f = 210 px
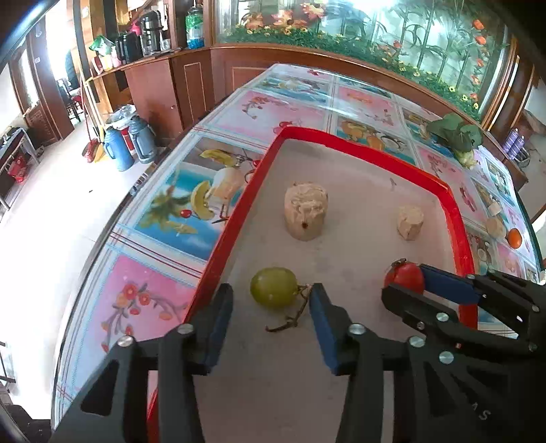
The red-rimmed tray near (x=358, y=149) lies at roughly 181 millimeters from the camera.
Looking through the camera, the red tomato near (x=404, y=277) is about 112 millimeters away.
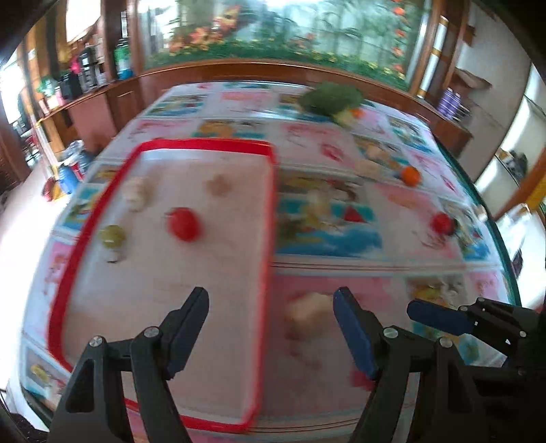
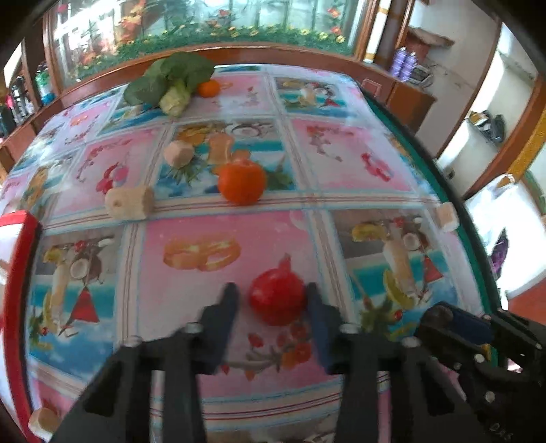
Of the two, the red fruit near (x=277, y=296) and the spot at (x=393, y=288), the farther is the spot at (x=393, y=288).
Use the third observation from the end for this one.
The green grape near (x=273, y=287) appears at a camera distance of 112 millimeters.
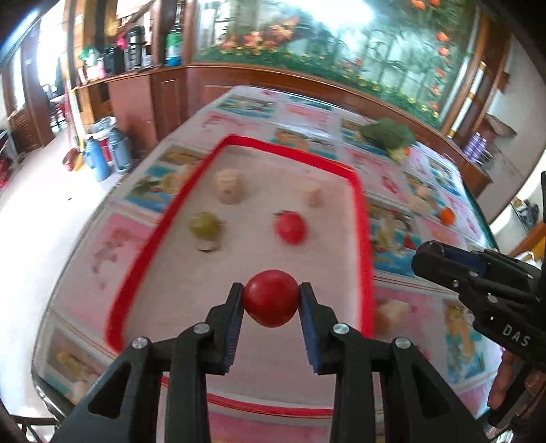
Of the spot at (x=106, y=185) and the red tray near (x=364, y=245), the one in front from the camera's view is the red tray near (x=364, y=245).
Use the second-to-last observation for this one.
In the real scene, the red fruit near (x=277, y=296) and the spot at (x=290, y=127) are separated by 202 millimeters, point to point.
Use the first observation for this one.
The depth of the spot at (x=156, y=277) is 127 millimeters.
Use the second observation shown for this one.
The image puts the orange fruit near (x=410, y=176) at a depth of 264 millimeters.
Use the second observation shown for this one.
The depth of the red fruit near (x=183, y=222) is 174 millimeters.
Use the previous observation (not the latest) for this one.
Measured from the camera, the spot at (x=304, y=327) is 117 millimeters away.
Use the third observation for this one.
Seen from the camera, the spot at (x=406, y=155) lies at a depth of 237 millimeters.
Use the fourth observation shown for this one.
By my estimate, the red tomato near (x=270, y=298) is 101 millimeters from the camera.
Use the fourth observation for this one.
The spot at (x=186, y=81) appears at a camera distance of 998 millimeters.
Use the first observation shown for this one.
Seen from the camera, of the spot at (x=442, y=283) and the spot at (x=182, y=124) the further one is the spot at (x=182, y=124).
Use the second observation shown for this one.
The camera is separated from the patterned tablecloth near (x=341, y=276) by 187 millimeters.
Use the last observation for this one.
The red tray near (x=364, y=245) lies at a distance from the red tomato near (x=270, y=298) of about 140 millimeters.
